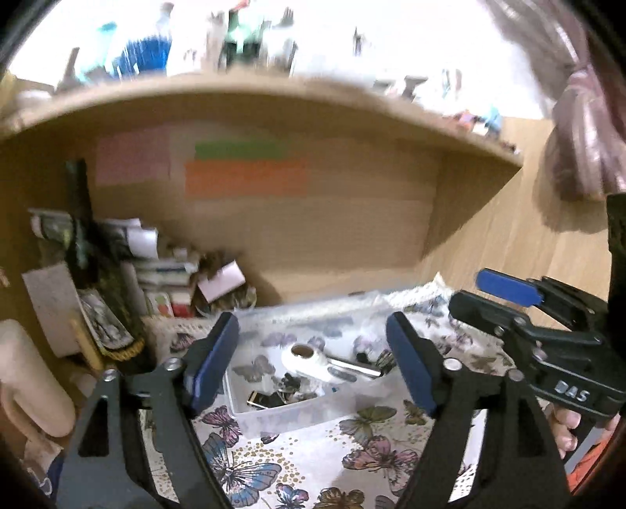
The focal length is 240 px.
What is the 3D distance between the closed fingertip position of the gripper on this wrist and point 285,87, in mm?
162

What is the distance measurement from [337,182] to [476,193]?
0.285 meters

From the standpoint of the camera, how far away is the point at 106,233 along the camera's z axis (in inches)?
7.79

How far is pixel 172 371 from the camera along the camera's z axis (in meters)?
0.066

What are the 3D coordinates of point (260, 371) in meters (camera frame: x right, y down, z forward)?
(-0.072, 0.163, 0.298)

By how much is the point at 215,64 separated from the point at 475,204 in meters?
0.485

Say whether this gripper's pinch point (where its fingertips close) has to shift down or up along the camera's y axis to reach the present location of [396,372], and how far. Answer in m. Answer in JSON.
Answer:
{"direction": "down", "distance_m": 0.099}

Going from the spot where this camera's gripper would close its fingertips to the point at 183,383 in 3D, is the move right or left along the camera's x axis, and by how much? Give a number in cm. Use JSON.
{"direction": "left", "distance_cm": 4.4}

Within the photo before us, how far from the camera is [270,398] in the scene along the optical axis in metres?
0.244

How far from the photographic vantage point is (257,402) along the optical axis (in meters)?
0.242

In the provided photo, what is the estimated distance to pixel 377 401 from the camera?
0.262 metres

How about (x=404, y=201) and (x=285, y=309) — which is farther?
(x=404, y=201)

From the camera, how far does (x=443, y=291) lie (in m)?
0.479

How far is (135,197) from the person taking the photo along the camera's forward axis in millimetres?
311

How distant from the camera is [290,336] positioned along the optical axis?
37.0 cm

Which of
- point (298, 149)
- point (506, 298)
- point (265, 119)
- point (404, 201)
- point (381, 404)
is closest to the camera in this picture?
point (506, 298)

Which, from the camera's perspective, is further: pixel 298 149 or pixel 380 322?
pixel 380 322

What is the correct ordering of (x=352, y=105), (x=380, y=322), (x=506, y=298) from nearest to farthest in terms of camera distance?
(x=506, y=298) → (x=352, y=105) → (x=380, y=322)

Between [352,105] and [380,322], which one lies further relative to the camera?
[380,322]

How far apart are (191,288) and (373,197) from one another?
0.367 meters

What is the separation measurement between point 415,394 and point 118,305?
0.289 meters

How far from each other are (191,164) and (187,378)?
1.157 ft

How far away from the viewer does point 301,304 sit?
1.392 ft

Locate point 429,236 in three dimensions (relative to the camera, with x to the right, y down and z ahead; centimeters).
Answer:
(28.1, -4.0, 53.4)

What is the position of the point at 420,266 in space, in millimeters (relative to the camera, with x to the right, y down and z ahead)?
(272, 32, 567)

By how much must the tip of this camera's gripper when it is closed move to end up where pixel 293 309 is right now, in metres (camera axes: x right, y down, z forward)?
(-0.033, 0.064, 0.280)

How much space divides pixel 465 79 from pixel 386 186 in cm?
31.8
